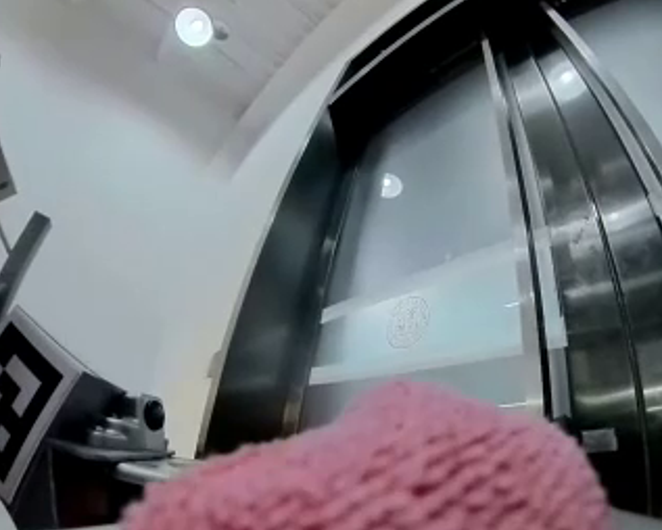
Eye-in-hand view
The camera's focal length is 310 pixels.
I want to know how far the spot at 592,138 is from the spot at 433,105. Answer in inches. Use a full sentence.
The spot at 592,138 and the spot at 433,105 are 29.8 inches apart.
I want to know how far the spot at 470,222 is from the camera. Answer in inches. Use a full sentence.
The spot at 470,222 sits 26.5 inches from the camera.
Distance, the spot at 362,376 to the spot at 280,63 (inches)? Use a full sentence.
In the real scene, the spot at 362,376 and the spot at 280,63 are separated by 193.5 inches, point to point.
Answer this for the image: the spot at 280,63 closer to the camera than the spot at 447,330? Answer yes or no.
no
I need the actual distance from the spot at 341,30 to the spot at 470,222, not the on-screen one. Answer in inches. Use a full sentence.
The spot at 470,222 lies at a distance from the spot at 341,30 of about 157.2 inches.
